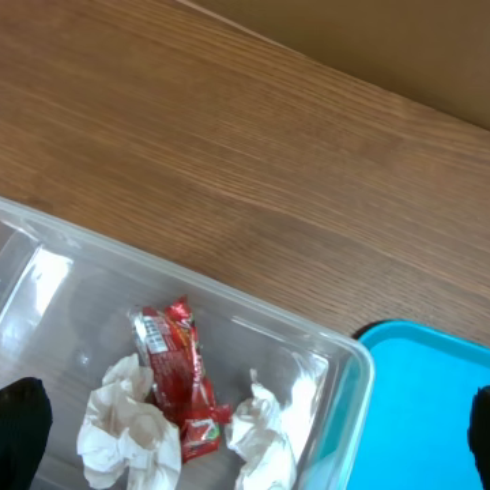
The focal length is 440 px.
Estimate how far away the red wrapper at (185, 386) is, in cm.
34.5
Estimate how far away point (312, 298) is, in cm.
40.8
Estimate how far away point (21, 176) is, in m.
0.437
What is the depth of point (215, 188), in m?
0.435
